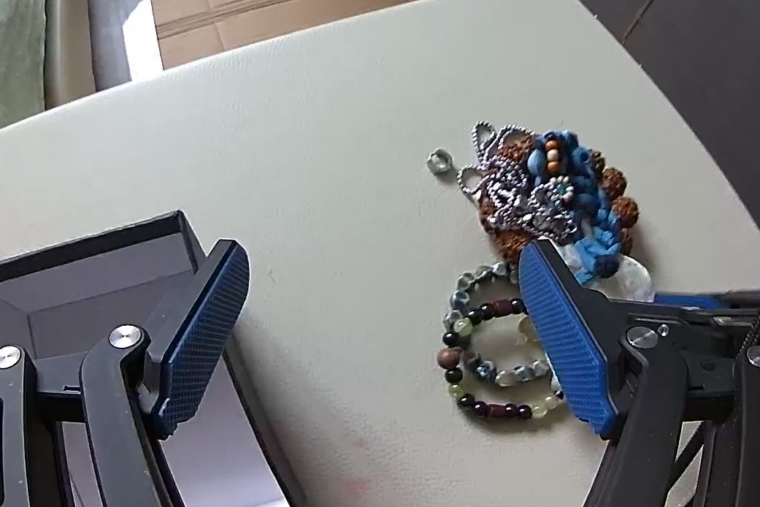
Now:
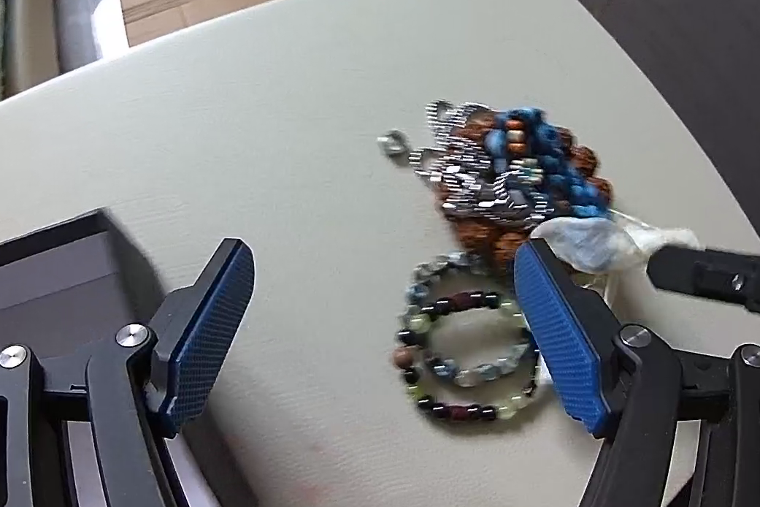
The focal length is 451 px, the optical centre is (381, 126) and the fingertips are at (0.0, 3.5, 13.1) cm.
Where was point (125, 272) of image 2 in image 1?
[195, 272]
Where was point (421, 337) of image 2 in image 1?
[464, 339]
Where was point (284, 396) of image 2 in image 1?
[333, 393]
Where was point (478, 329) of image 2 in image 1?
[515, 333]
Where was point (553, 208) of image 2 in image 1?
[577, 224]
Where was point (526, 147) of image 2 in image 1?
[560, 167]
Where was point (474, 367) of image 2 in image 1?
[510, 368]
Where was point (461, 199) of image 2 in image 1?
[500, 213]
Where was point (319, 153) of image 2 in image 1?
[368, 169]
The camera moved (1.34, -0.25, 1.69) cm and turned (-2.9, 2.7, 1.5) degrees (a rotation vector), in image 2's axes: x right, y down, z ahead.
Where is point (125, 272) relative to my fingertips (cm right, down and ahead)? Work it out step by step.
Match in image 1: (195, 272)
Lens distortion: too large to triangulate
Estimated depth ≈ 11.7 cm
Right of the camera ≈ -7.8 cm
Down from the camera ≈ 4.5 cm
From the fingertips = (right, down, depth) - fingertips = (-7.8, 4.5, 11.7) - (0.0, 3.5, 13.1) = (-7.8, 1.0, -1.4) cm
Is that point where the fingertips would close? no
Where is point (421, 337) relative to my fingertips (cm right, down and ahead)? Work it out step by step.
Match in image 1: (464, 339)
Lens distortion: too large to triangulate
Estimated depth ≈ 17.1 cm
Right of the camera ≈ 1.7 cm
Down from the camera ≈ 8.7 cm
From the fingertips = (right, down, depth) - fingertips = (1.7, 8.7, 17.1) - (0.0, 3.5, 13.1) = (1.7, 5.2, 4.0) cm
Is that point where the fingertips would close? no
